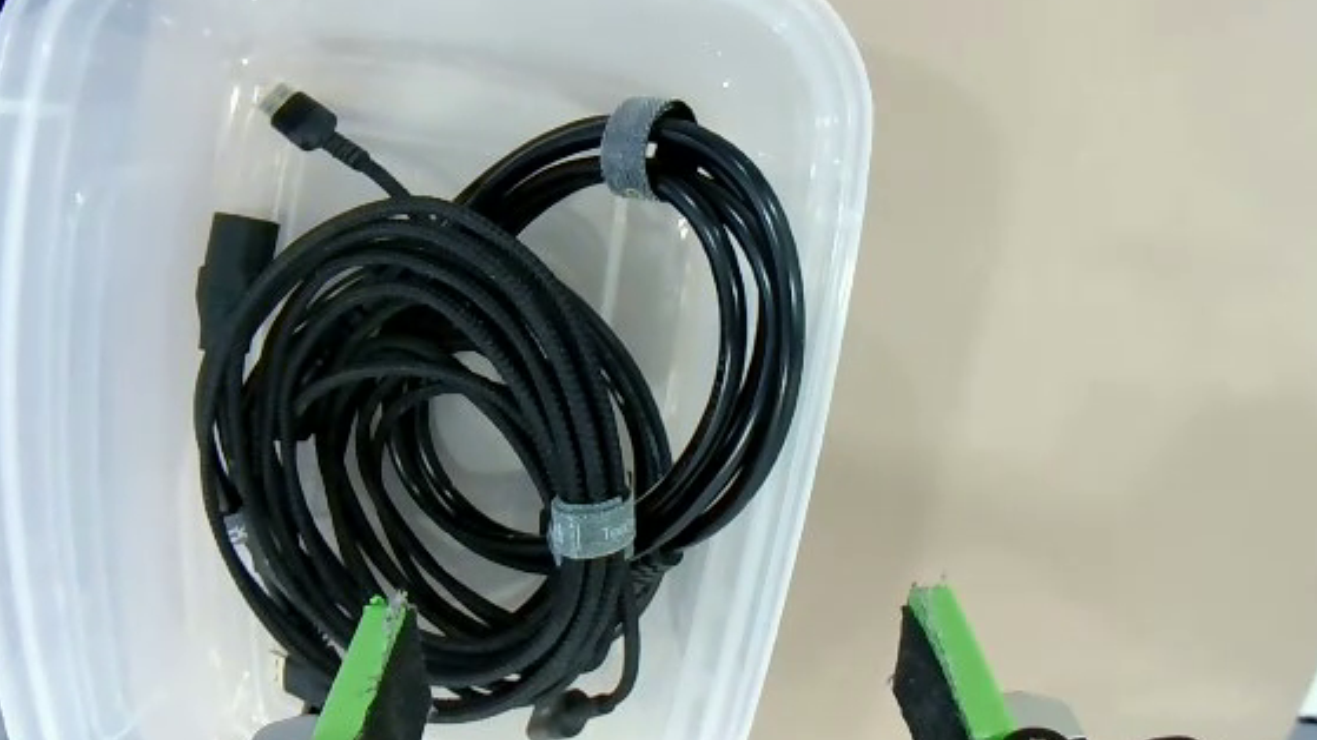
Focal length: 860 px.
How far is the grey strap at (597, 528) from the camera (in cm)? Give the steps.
Physical size ≈ 2.1 cm
Endpoints: (547, 531), (634, 526)
Size in pixels = √((634 - 547)² + (531 - 526)²) = 87 px
Distance from the camera = focal length · physical size / size in pixels = 860 · 2.1 / 87 = 20.8 cm
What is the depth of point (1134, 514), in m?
0.322
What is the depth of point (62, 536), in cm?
21.0
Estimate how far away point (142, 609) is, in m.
0.259
